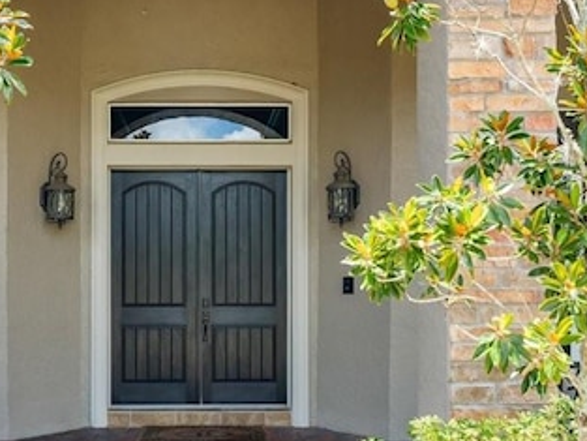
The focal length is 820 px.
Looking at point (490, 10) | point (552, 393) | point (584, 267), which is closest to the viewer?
point (584, 267)

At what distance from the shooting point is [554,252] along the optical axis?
271 centimetres

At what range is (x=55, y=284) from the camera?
6.38 metres

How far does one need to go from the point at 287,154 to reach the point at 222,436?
2326 millimetres

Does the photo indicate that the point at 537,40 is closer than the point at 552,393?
No

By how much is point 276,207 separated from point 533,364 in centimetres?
461

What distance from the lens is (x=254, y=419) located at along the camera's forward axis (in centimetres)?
671

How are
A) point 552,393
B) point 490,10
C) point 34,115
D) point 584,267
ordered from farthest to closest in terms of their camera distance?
point 34,115 > point 490,10 > point 552,393 > point 584,267

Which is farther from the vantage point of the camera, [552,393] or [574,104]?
[552,393]

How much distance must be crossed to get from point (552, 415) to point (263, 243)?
3774mm

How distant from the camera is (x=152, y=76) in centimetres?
665

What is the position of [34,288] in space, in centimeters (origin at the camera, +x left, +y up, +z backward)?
(203, -53, -624)

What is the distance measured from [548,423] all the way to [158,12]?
4670mm

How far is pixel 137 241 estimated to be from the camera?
6790 millimetres

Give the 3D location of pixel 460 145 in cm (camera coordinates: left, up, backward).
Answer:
(-57, 26, -293)

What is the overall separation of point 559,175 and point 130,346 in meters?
4.74

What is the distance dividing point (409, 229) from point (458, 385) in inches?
63.1

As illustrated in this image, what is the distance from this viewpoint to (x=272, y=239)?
6.91 m

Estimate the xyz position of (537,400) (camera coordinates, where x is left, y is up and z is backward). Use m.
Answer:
(-1.09, -0.81, -3.80)

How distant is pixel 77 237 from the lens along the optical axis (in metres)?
6.52

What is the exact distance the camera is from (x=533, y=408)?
379 centimetres

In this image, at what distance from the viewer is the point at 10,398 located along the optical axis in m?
6.03

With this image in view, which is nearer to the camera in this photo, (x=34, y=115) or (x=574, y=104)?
(x=574, y=104)
